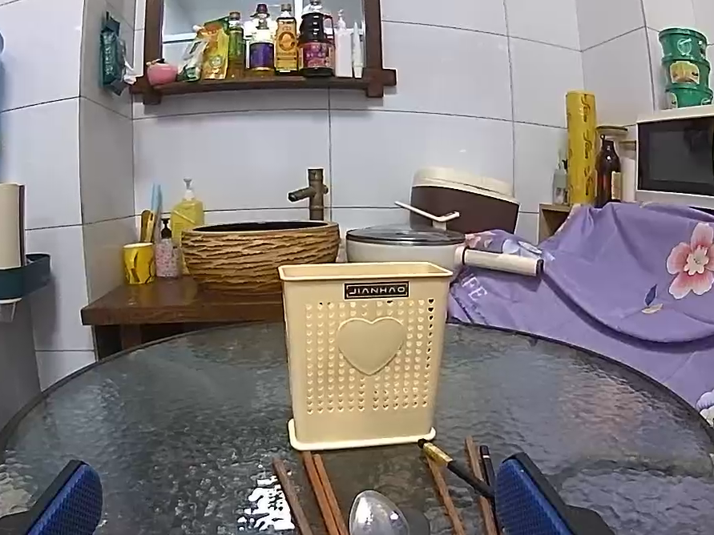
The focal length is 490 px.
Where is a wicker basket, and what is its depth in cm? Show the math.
Location: (235, 259)
Edges: (183, 257), (334, 257)
Apparent size = 334 − 183 = 151 px
Actual size ≈ 34.6 cm
Depth = focal length × actual size ÷ apparent size = 490 × 34.6 ÷ 151 = 112.3 cm
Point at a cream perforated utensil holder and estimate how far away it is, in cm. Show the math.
Location: (365, 324)
Edges: (288, 358), (441, 352)
Apparent size = √((441 − 288)² + (358 − 352)²) = 153 px
Actual size ≈ 13.3 cm
Depth = focal length × actual size ÷ apparent size = 490 × 13.3 ÷ 153 = 42.6 cm
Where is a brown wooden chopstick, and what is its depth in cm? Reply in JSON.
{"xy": [280, 468], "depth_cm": 39.7}
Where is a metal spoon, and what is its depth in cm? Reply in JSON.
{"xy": [378, 527], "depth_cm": 29.1}
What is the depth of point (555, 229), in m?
1.409
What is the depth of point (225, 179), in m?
1.405
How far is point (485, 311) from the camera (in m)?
1.007
